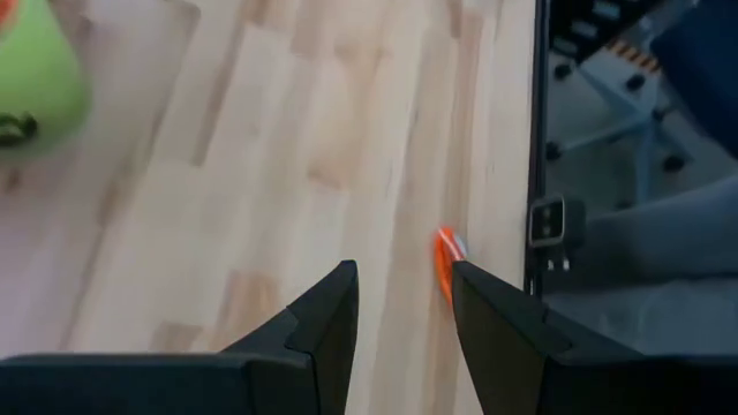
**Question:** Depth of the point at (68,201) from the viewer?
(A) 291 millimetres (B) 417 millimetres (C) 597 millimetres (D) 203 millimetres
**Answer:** (A) 291 millimetres

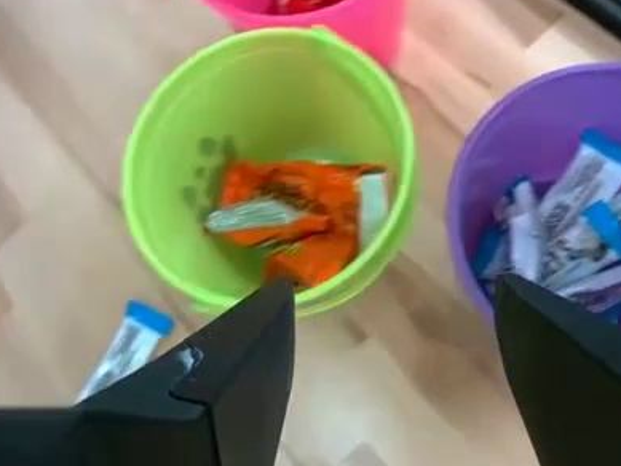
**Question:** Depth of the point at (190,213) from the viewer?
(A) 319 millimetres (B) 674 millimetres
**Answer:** (A) 319 millimetres

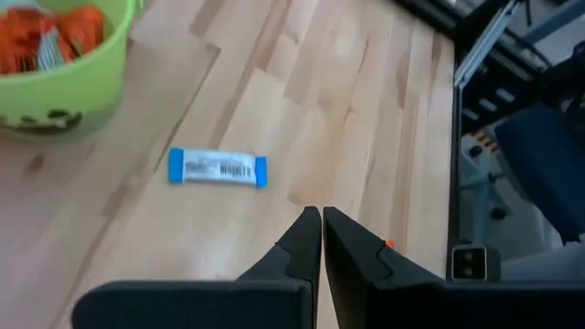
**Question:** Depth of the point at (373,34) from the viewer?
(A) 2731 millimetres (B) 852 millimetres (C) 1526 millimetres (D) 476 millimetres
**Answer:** (D) 476 millimetres

